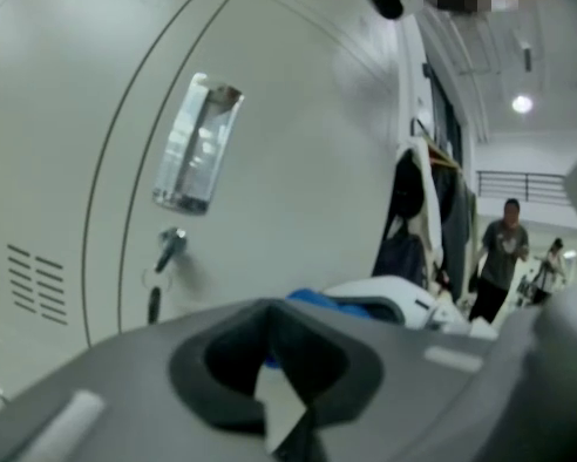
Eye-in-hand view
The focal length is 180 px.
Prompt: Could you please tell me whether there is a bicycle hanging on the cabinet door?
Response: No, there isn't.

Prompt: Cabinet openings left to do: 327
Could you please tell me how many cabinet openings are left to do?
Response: 327 cabinet openings

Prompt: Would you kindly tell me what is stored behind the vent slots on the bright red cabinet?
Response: The cabinet is actually a pale grey or off-white rather than bright red, and what is behind its vent slots can't be seen.

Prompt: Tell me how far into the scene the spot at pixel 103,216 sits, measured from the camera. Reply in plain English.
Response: The spot at pixel 103,216 sits about 8.7 centimeters away.

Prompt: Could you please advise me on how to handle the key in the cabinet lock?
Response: Grip the key by its head and turn it gently, without bending it.

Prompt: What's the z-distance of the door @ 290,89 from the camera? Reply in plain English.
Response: The door @ 290,89 sits about 13.8 centimeters away.

